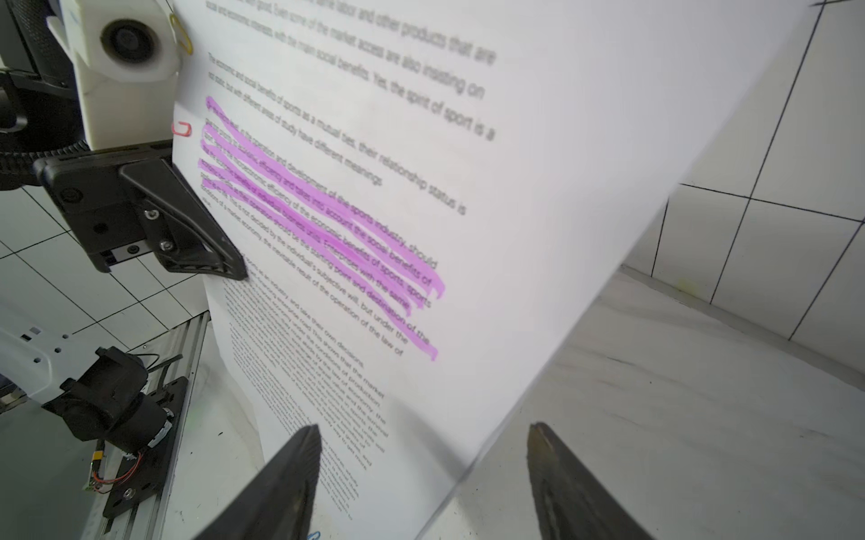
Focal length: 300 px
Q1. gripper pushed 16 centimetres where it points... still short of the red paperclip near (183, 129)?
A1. Nope.

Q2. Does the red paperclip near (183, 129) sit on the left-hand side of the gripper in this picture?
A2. Yep.

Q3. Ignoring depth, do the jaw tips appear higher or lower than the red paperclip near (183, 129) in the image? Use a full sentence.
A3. In the image, the jaw tips appear lower than the red paperclip near (183, 129).

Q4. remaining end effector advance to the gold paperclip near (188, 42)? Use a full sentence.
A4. The gold paperclip near (188, 42) lies ahead of the gripper tips, along the gripper axis, by 10.4 centimetres.

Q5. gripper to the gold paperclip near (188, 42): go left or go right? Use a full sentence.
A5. Aligning the TCP with the gold paperclip near (188, 42) requires a shift to the left.

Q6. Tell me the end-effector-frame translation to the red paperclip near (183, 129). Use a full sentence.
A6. The TCP reaches the red paperclip near (183, 129) after a tool-frame translation of 12.9 centimetres left, 7.8 centimetres up and 11.4 centimetres forward.

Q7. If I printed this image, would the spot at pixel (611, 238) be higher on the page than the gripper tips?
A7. Yep.

